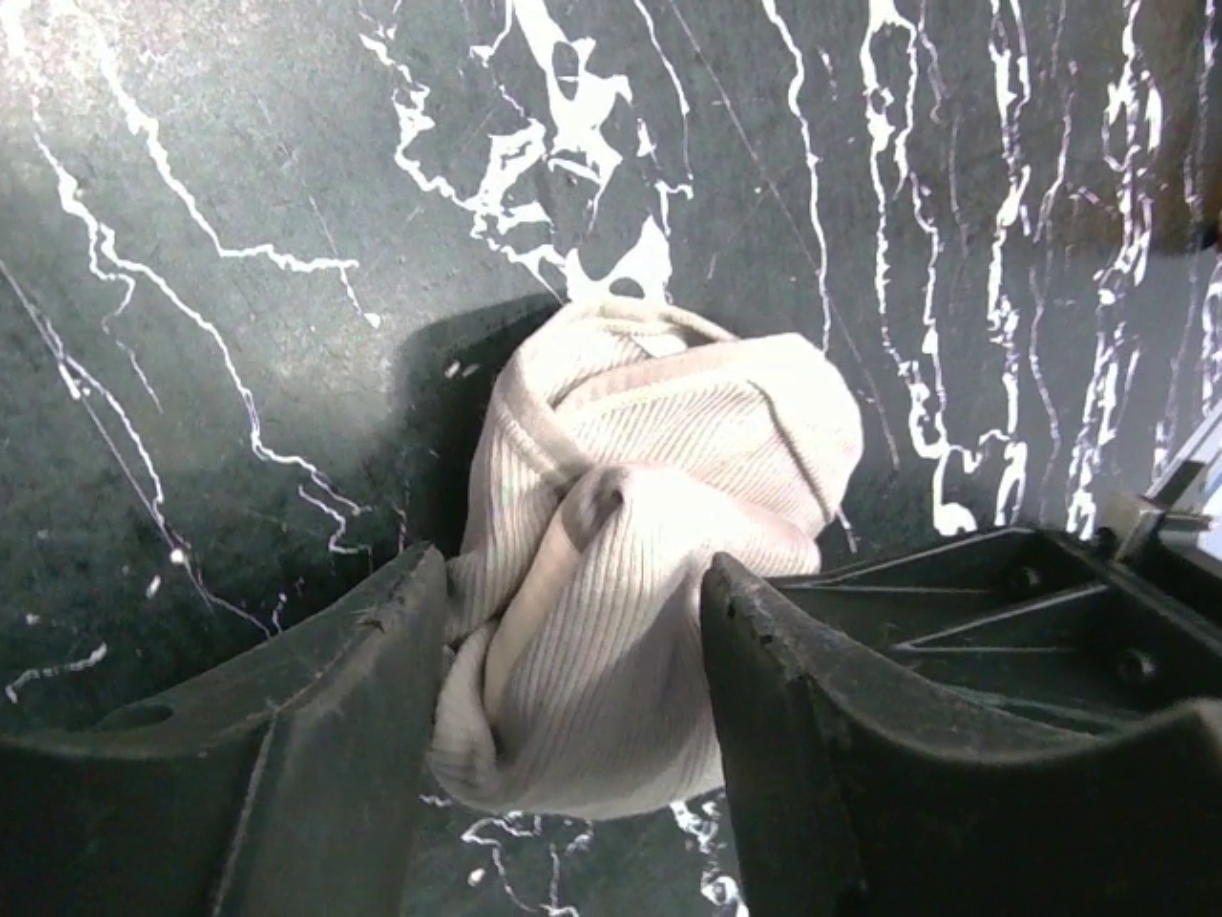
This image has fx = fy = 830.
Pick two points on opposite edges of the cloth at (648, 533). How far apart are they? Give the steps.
Actual size: about 10.2 cm
Endpoints: (584, 817), (698, 318)
Apparent size = sqrt((698 - 584)^2 + (817 - 318)^2) = 512 px
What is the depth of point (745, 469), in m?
0.168
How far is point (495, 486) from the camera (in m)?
0.143
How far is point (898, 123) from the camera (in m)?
0.216
